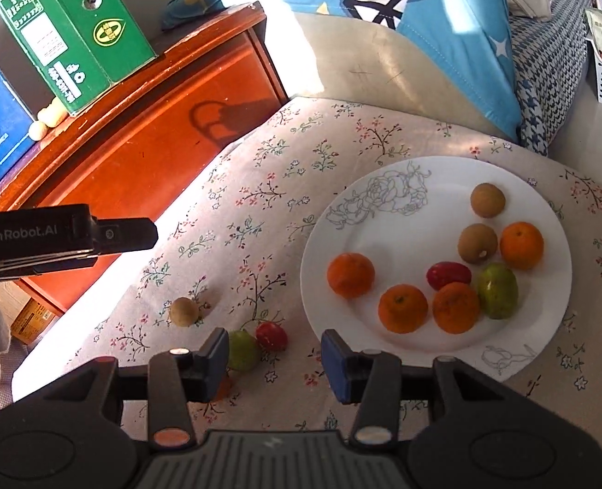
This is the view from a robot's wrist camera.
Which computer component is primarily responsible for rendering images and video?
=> The graphics processing unit
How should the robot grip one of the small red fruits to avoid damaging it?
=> Gently, with light pressure
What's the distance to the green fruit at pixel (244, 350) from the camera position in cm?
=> 22.6 centimeters
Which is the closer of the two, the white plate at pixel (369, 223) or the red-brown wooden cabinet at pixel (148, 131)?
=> the white plate
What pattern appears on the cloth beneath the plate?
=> The cloth bears a pattern of small floral sprigs with branching stems.
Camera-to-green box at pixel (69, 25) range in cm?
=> 23.3 centimeters
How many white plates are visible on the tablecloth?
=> One
